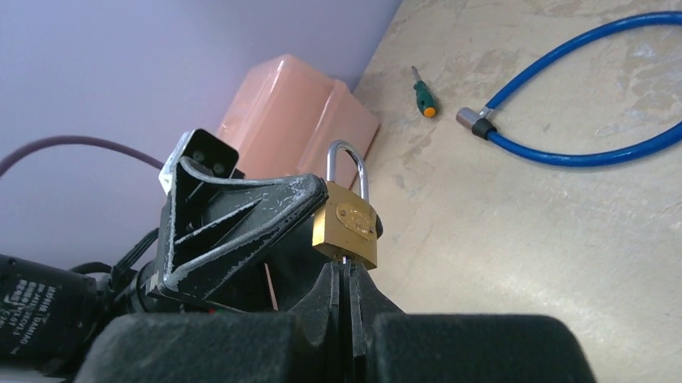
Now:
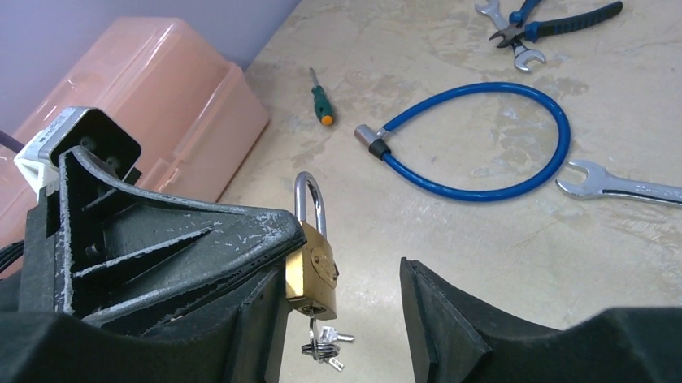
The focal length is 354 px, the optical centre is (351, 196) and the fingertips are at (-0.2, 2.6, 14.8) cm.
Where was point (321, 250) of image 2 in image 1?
[350, 205]
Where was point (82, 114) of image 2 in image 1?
[191, 135]
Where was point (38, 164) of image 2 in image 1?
[169, 176]
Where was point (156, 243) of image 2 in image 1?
[224, 215]
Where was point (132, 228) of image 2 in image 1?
[216, 209]
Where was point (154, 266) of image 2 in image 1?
[227, 233]
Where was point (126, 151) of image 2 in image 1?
[227, 157]
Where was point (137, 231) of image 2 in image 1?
[219, 211]
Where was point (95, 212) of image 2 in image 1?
[195, 201]
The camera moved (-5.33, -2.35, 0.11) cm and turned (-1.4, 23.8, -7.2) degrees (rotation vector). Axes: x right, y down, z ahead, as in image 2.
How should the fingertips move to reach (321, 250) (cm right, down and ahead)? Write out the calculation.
Match in image 1: (350, 205)
Lens distortion: small
Corrected for the turn = (350, 205) rotated by (1.4, -23.8, 7.2) degrees = (193, 187)
Disparity in x = 193 - 321 = -128 px
Pixels from centre = 193 - 351 = -158 px
Depth = (focal length * move right - pixels from centre * move ahead) / disparity = (354 * (-5.33) - (-158) * 0.11) / (-128) = (-1886.82 - (-17.38)) / (-128) = -1869.44 / (-128) = 14.6 cm
Right of the camera = (x - centre x) * depth / focal length = (321 - 351) * 14.6 / 354 = -1.2 cm
Down from the camera = (y - centre y) * depth / focal length = (250 - 196) * 14.6 / 354 = 2.2 cm
From the fingertips = (right, down, depth) - fingertips = (-1.2, 2.2, 14.6) - (-0.2, 2.6, 14.8) = (-1.0, -0.4, -0.2) cm
Is that point where the fingertips would close? yes
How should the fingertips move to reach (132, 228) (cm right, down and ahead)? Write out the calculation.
Match in image 1: (216, 209)
Lens distortion: small
Corrected for the turn = (216, 209) rotated by (1.4, -23.8, 7.2) degrees = (1, 169)
Disparity in x = 1 - 132 = -131 px
Pixels from centre = 1 - 351 = -350 px
Depth = (focal length * move right - pixels from centre * move ahead) / disparity = (354 * (-5.33) - (-350) * 0.11) / (-131) = (-1886.82 - (-38.5)) / (-131) = -1848.32 / (-131) = 14.1 cm
Right of the camera = (x - centre x) * depth / focal length = (132 - 351) * 14.1 / 354 = -8.7 cm
Down from the camera = (y - centre y) * depth / focal length = (228 - 196) * 14.1 / 354 = 1.3 cm
From the fingertips = (right, down, depth) - fingertips = (-8.7, 1.3, 14.1) - (-0.2, 2.6, 14.8) = (-8.5, -1.3, -0.7) cm
Is that point where the fingertips would close? no
